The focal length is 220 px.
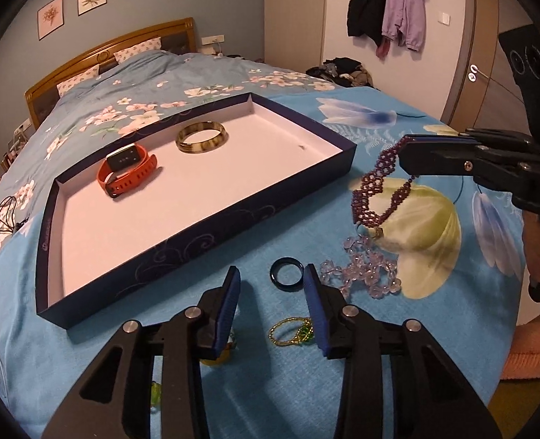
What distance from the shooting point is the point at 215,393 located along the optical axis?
0.282ft

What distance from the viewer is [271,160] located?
21.1 centimetres

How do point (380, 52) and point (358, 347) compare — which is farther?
point (380, 52)

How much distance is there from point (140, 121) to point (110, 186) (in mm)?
361

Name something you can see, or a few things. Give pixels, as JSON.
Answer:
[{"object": "orange watch", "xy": [127, 169]}, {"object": "purple beaded necklace", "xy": [378, 190]}, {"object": "dark ring", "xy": [287, 273]}, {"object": "mottled bangle", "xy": [202, 142]}, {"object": "clear crystal bracelet", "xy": [366, 271]}, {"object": "gold-and-green ring", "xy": [290, 332]}]

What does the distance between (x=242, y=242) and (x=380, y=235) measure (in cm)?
10.6

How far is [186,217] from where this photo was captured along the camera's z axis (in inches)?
6.45

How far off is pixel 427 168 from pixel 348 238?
0.260 ft

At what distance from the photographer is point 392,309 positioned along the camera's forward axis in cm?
11.6

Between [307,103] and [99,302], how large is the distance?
368mm

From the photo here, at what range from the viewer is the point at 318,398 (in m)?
0.085

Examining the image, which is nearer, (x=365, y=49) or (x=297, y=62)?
(x=365, y=49)

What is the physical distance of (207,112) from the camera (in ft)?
0.834

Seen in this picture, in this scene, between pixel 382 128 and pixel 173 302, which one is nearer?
pixel 173 302

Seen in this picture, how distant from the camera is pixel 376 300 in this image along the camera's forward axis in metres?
0.122

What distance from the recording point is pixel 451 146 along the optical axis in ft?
0.254

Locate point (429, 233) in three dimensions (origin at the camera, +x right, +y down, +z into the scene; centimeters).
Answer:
(14.1, 1.3, 15.3)

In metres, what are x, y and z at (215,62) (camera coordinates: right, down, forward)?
(-0.331, -0.944, 1.016)
